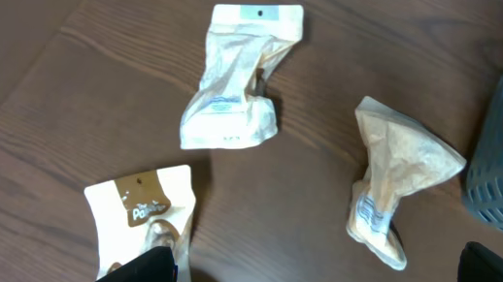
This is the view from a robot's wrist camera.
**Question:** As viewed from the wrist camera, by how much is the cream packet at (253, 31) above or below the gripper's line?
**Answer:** 3.1 cm up

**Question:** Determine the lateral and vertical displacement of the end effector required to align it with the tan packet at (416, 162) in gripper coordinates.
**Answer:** 14.8 cm right, 10.9 cm down

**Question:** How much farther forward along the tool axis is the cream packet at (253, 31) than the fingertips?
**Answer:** 41.1 cm

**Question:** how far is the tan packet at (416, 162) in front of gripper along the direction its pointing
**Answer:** 27.5 cm

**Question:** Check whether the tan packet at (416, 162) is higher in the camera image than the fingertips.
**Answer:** yes

